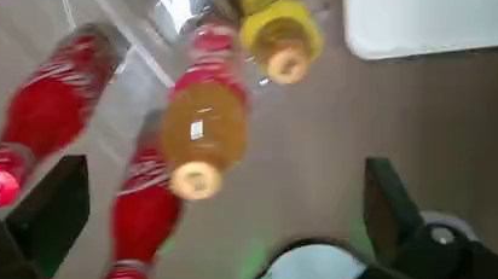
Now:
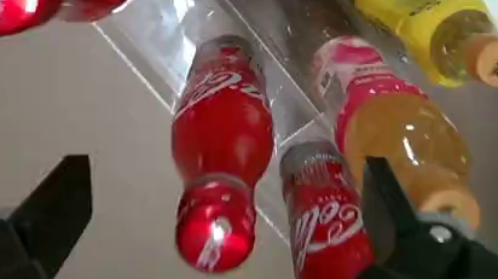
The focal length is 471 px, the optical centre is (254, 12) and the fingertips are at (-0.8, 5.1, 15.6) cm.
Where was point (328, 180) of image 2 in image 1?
[153, 143]
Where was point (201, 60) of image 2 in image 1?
[61, 44]
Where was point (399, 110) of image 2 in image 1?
[202, 97]
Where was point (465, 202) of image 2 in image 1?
[208, 171]
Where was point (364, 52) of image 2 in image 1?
[217, 40]
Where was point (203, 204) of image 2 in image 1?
out of view
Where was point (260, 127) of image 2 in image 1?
[63, 108]
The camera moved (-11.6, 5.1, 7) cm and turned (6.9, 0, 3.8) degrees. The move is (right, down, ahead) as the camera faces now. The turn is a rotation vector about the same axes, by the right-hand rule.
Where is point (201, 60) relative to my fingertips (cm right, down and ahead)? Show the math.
Same point in image 1: (61, 44)
Lens distortion: small
Corrected for the turn = (61, 44) rotated by (-6.9, 0, -3.8) degrees = (62, 115)
Shift in x = 62 - 201 = -139 px
Pixels from centre = 62 - 254 = -192 px
Depth = (focal length · move right - pixels from centre · move ahead) / shift = (471 · (-11.6) - (-192) · 7) / (-139) = (-5463.6 - (-1344)) / (-139) = -4119.6 / (-139) = 29.6 cm
Right of the camera = (x - centre x) · depth / focal length = (201 - 254) · 29.6 / 471 = -3.3 cm
Down from the camera = (y - centre y) · depth / focal length = (60 - 12) · 29.6 / 471 = 3.0 cm
Offset = (right, down, depth) - fingertips = (-3.3, 3.0, 29.6) - (-0.8, 5.1, 15.6) = (-2.5, -2.1, 14.0) cm
If I closed now, would that point be between the fingertips? no
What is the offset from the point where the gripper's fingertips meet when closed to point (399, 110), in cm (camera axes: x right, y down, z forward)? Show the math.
Same point in image 1: (202, 97)
Lens distortion: small
Corrected for the turn = (202, 97) rotated by (-6.9, 0, -3.8) degrees = (208, 161)
Shift in x = 208 - 399 = -191 px
Pixels from centre = 208 - 254 = -46 px
Depth = (focal length · move right - pixels from centre · move ahead) / shift = (471 · (-11.6) - (-46) · 7) / (-191) = (-5463.6 - (-322)) / (-191) = -5141.6 / (-191) = 26.9 cm
Right of the camera = (x - centre x) · depth / focal length = (399 - 254) · 26.9 / 471 = 8.3 cm
Down from the camera = (y - centre y) · depth / focal length = (110 - 12) · 26.9 / 471 = 5.6 cm
Offset = (right, down, depth) - fingertips = (8.3, 5.6, 26.9) - (-0.8, 5.1, 15.6) = (9.1, 0.5, 11.3) cm
If I closed now, would that point be between the fingertips? no
